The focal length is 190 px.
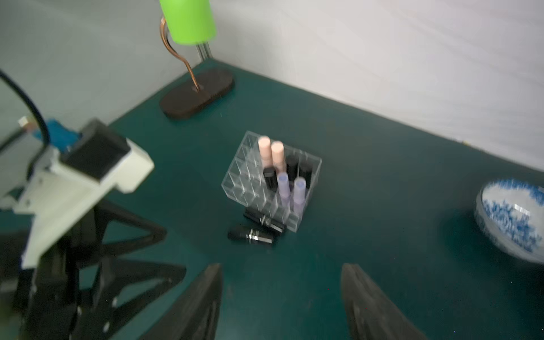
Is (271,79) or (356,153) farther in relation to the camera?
(271,79)

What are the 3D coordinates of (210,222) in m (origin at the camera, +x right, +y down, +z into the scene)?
(-0.121, 0.094, 0.342)

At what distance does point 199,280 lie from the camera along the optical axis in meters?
0.08

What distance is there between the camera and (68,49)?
0.41 m

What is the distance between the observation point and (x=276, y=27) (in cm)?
48.7

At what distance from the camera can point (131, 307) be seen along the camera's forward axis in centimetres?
15.3

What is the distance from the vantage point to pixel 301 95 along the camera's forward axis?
1.800 ft

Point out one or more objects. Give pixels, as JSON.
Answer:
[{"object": "blue-and-white bowl", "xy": [509, 217]}]

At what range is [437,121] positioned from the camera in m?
0.43

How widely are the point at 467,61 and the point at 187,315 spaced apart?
0.52m

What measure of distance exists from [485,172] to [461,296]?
25.6 cm

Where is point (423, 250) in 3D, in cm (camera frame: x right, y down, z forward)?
(23.4, 12.7, 30.6)

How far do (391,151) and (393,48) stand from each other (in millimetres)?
198

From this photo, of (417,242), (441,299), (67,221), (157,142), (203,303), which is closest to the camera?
(203,303)

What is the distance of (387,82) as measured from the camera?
1.437ft

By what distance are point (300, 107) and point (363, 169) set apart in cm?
23.0

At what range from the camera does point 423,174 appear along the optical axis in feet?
1.27

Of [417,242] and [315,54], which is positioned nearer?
[417,242]
